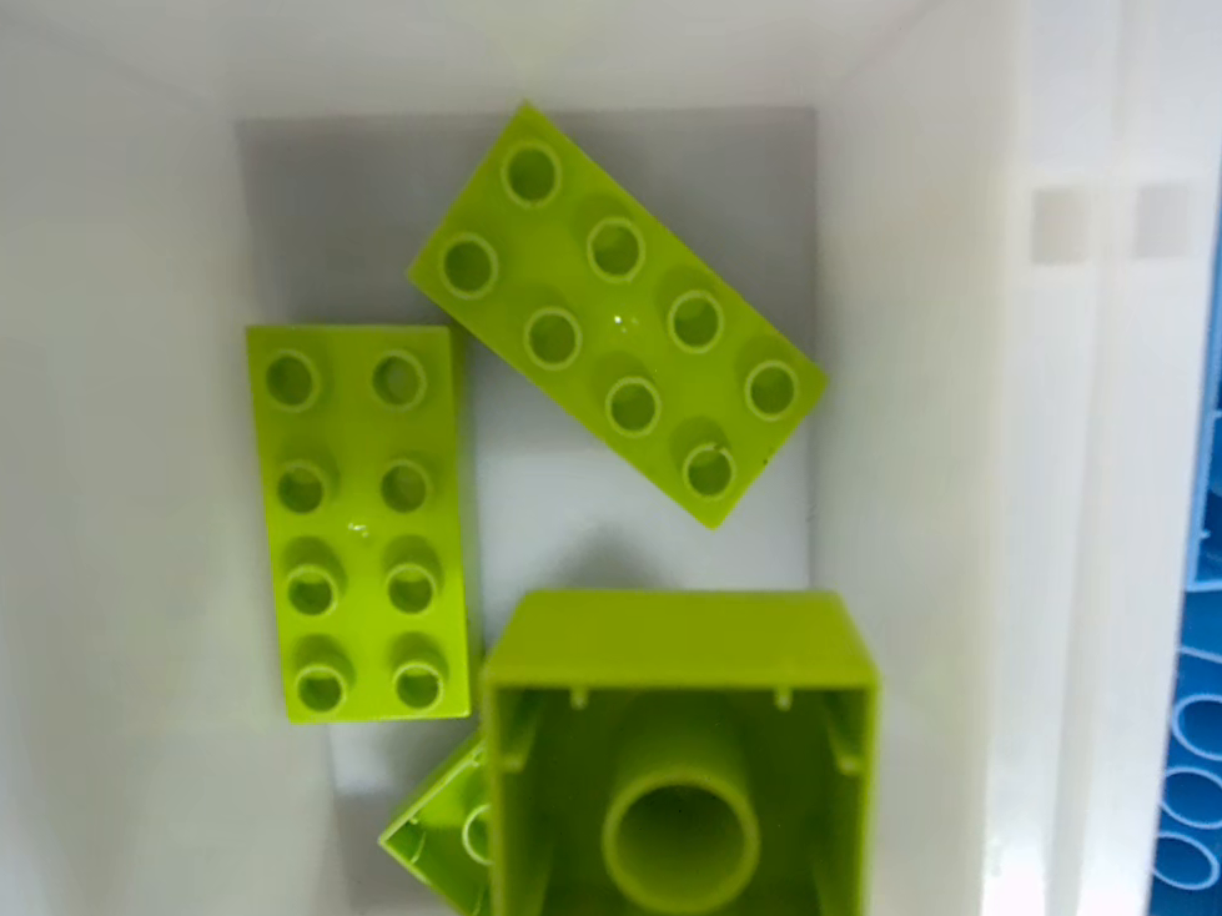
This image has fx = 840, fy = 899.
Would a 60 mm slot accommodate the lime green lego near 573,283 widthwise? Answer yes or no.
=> Yes.
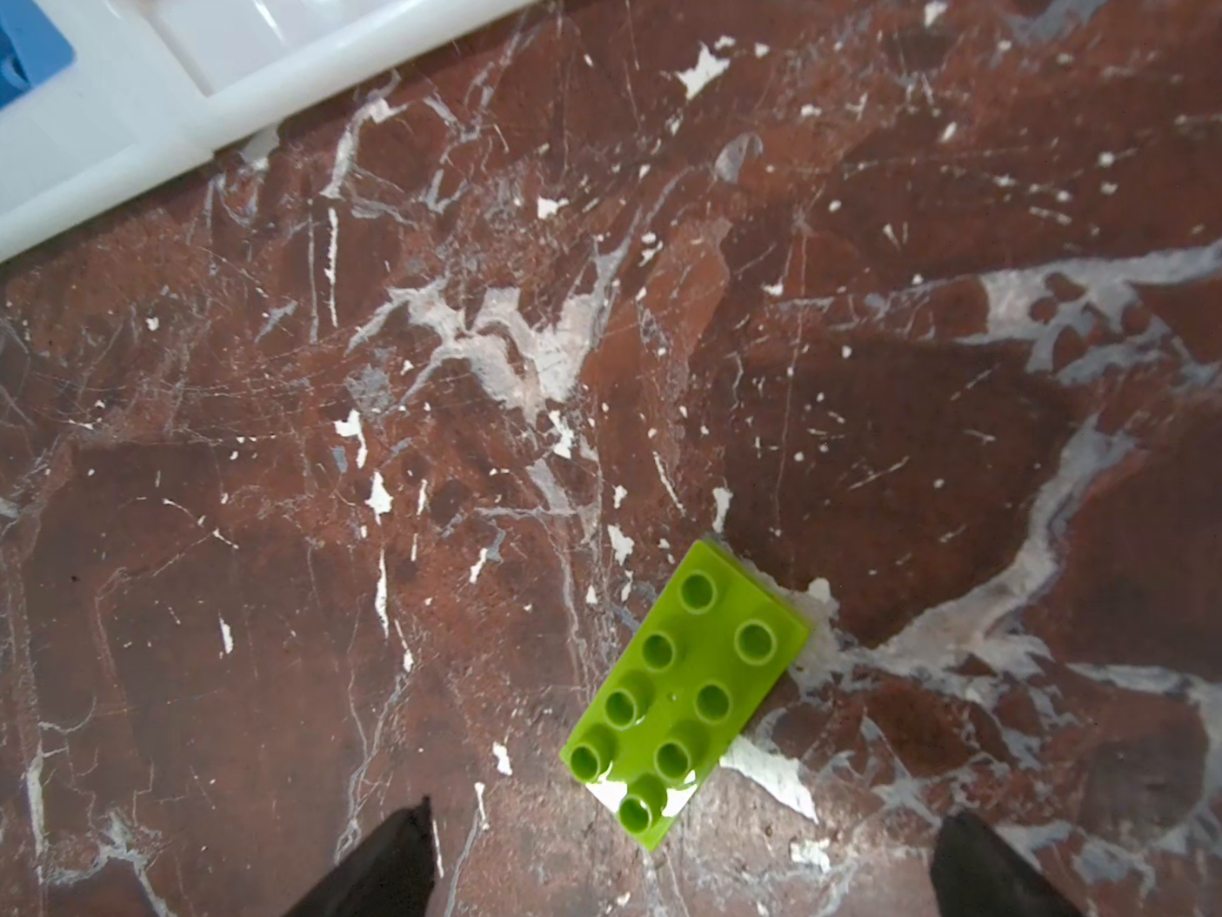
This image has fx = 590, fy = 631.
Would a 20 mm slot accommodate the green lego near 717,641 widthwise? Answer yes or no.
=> No.
